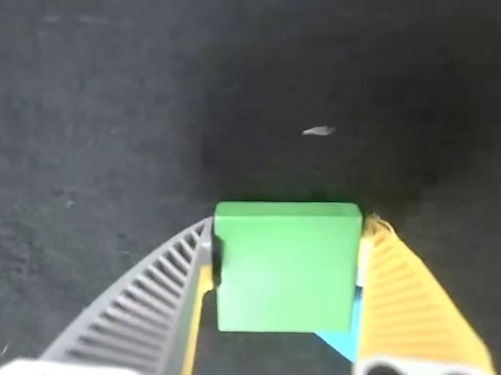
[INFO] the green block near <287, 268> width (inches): 1.4
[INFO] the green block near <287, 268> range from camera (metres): 0.114
